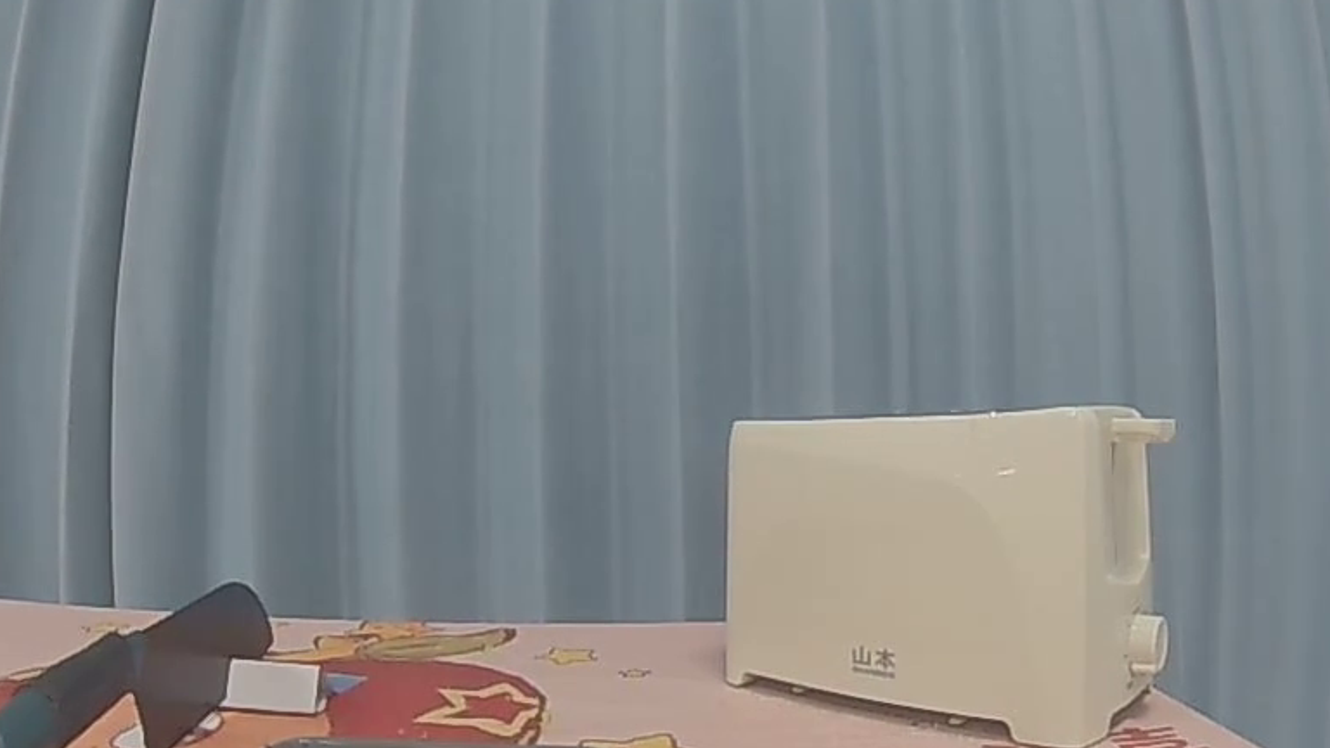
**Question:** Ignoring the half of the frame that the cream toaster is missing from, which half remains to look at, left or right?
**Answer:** right

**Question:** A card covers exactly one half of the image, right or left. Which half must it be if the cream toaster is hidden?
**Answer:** right

